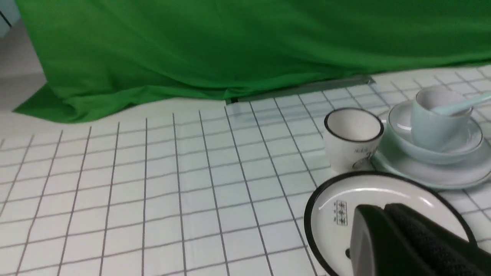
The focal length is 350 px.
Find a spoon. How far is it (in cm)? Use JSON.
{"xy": [459, 106], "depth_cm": 46.5}
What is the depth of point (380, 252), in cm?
8.9
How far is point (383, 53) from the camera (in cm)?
69.4
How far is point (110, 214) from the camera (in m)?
0.458
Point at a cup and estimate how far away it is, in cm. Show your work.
Pixel: (353, 131)
Opposite edges: (349, 107), (359, 169)
Span in the image = sqrt((359 - 349)^2 + (169 - 107)^2) = 63 px
True span: about 8.8 cm
Distance = focal length * true span / span in the image = 350 * 8.8 / 63 = 48.9 cm
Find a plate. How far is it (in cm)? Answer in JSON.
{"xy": [374, 188], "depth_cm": 46.7}
